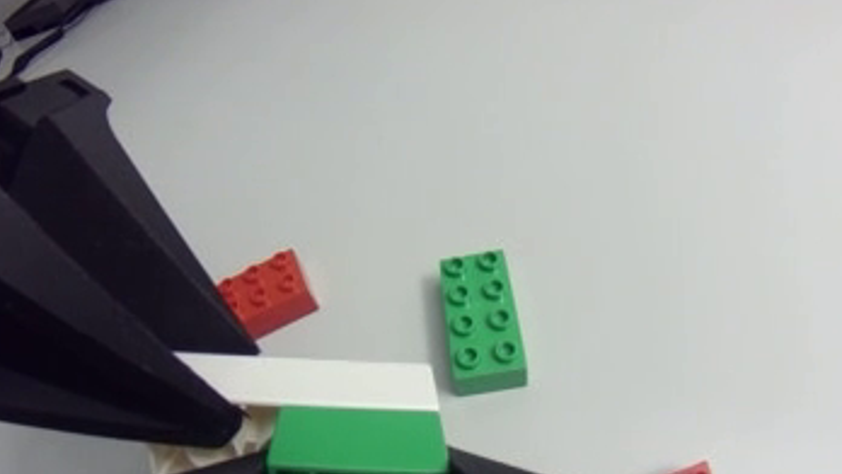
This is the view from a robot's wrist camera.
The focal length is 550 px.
<question>camera to the green two-by-four brick at (482, 322) distance pls
(in centimetres) Number only.</question>
<answer>23.6</answer>
<question>What would you say the width of the green two-by-four brick at (482, 322) is, in centimetres? Number only.</question>
<answer>3.1</answer>
<question>I want to know how far the white brick at (318, 383) is from the camera. (in centimetres) Number only.</question>
<answer>11.8</answer>
